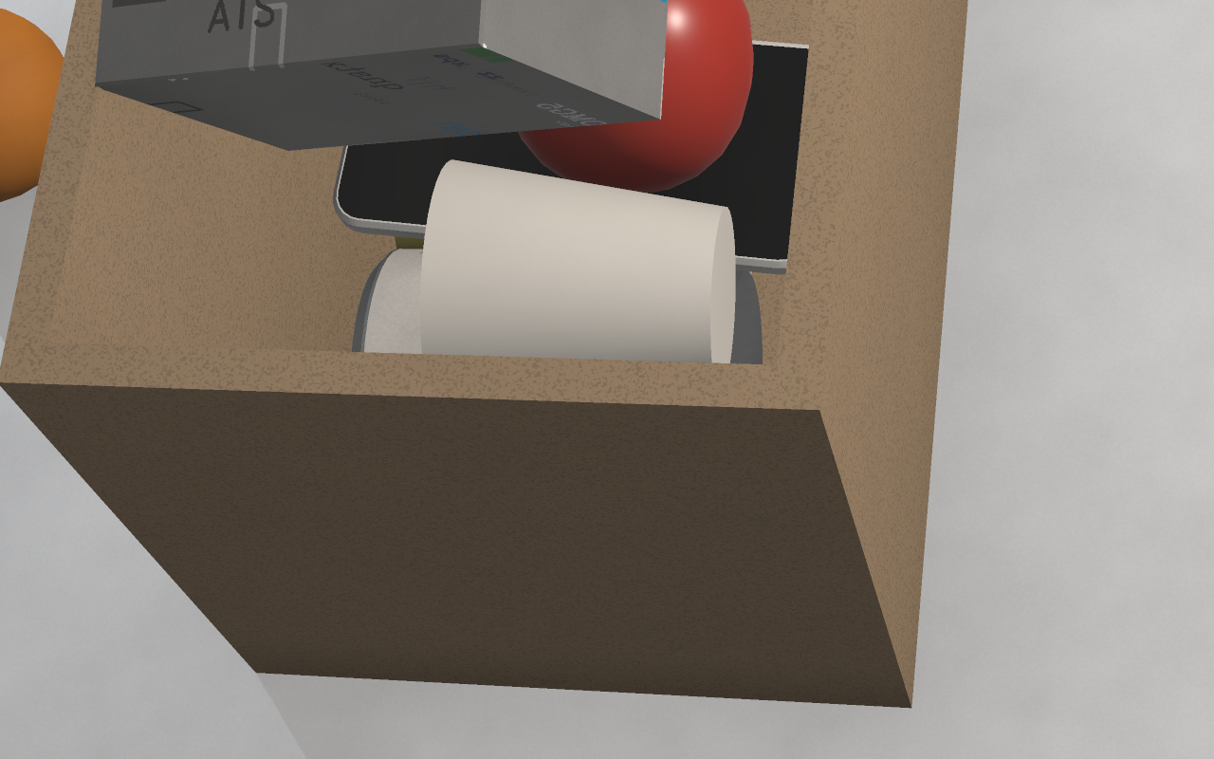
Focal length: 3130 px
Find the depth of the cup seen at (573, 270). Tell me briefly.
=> From the viewpoint of this photo, the cup seen at (573, 270) is 0.827 m away.
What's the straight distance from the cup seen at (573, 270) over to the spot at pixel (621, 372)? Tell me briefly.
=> From the cup seen at (573, 270) to the spot at pixel (621, 372) it is 0.107 m.
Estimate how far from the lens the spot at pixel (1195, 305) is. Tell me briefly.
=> From where the picture was taken, the spot at pixel (1195, 305) is about 0.944 m away.
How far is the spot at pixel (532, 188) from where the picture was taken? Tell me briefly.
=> The spot at pixel (532, 188) sits 0.843 m from the camera.
